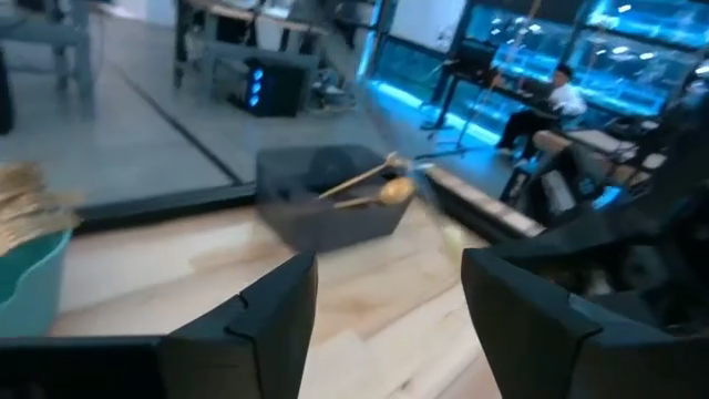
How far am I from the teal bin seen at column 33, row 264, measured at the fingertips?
Estimated at 0.267 m.
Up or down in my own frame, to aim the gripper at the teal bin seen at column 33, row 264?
It's down in the gripper's frame.
